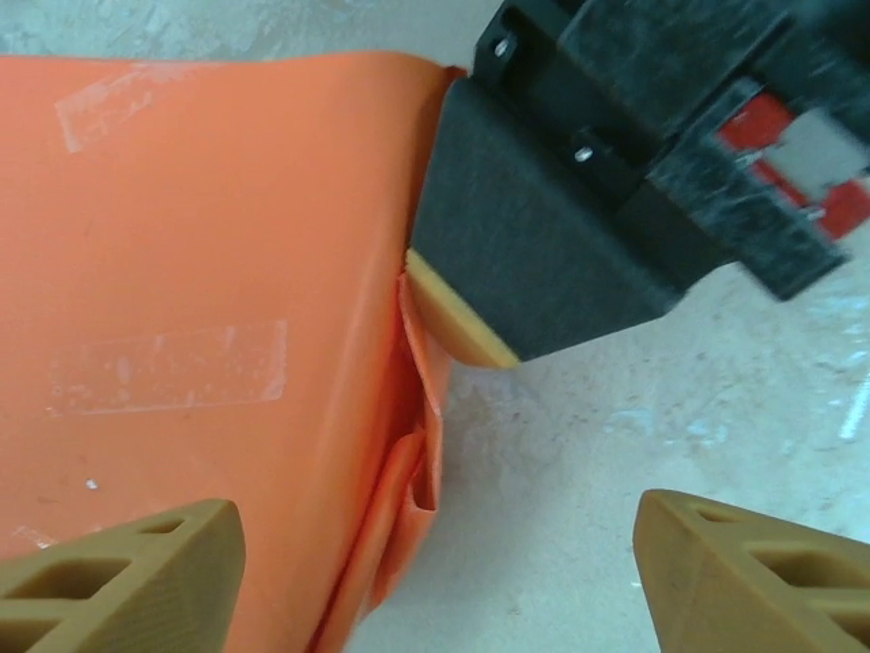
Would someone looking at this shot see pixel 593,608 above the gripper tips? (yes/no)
No
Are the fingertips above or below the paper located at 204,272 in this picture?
Below
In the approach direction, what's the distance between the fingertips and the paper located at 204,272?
2.1 inches
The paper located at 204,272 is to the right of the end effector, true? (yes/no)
No
